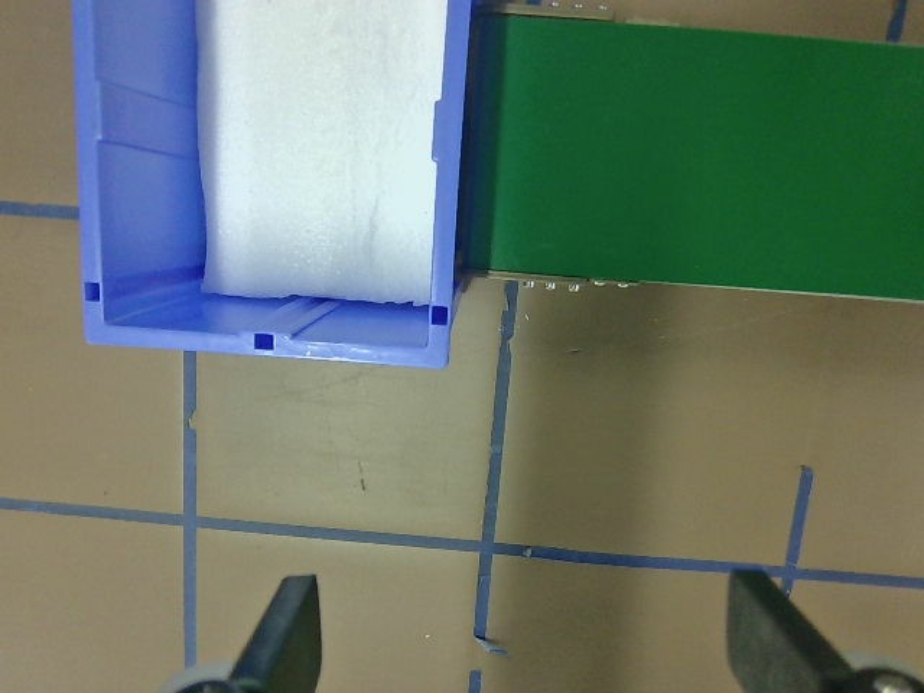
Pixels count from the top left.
Along where the gripper points, the separation between its tips and the blue bin located at (142, 212) is 9.7 in.
Aiming the tool tip at the blue bin located at (142, 212) without moving forward requires 8.1 in left and 4.3 in up.
